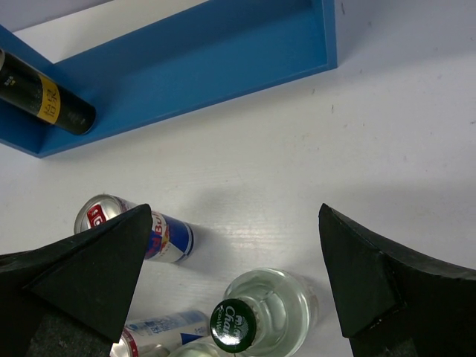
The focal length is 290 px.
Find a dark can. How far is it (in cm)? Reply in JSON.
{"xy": [25, 87], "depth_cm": 36.7}
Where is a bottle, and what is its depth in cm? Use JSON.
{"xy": [265, 316], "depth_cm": 16.8}
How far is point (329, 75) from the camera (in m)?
0.376
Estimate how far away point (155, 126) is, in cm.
44.3
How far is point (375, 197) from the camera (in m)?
0.312
